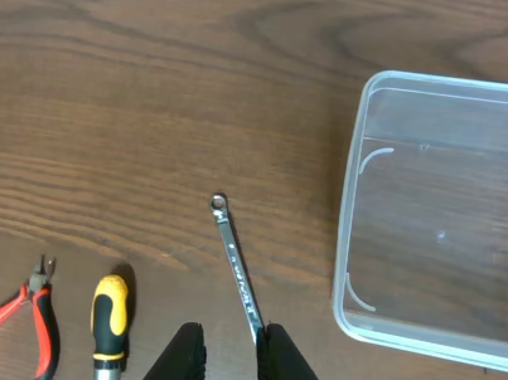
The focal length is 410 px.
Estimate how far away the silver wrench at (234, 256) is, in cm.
36.0
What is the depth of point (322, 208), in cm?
36.8
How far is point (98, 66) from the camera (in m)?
0.419
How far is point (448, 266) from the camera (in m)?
0.347
